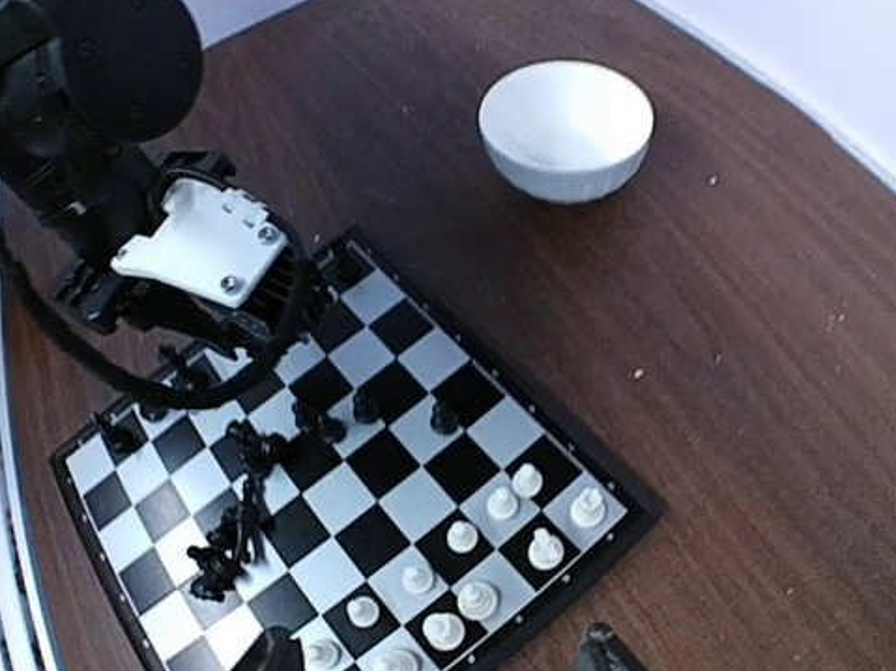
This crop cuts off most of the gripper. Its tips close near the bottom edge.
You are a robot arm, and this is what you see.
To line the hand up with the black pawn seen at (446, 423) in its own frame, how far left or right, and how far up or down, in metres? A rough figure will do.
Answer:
right: 0.01 metres, down: 0.11 metres
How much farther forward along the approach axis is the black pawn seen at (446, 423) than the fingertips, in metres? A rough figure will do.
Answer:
~0.23 metres
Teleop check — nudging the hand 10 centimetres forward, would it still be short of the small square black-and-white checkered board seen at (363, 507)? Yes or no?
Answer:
yes
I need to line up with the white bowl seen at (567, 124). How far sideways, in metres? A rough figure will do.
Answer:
right: 0.11 metres
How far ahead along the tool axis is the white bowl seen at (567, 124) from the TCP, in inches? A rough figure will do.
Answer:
~16 inches
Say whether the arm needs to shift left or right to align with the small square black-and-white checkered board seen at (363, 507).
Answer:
left
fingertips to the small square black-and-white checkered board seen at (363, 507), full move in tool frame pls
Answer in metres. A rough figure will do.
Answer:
left: 0.04 metres, down: 0.14 metres, forward: 0.21 metres
